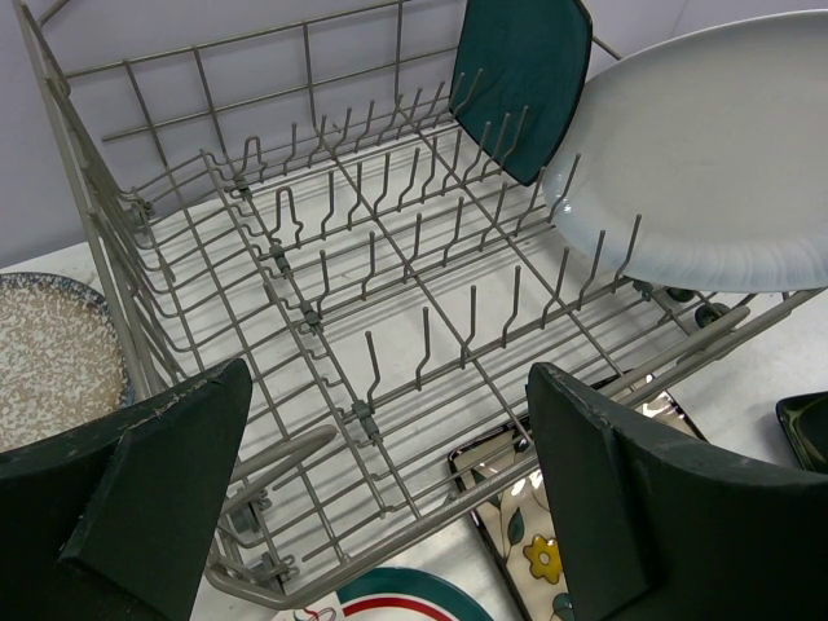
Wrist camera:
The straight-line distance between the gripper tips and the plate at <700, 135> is 37.9 centimetres.
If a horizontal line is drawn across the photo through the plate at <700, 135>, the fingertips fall below it.
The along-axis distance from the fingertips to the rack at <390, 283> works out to 26.8 centimetres.
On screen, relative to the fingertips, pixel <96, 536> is lower.
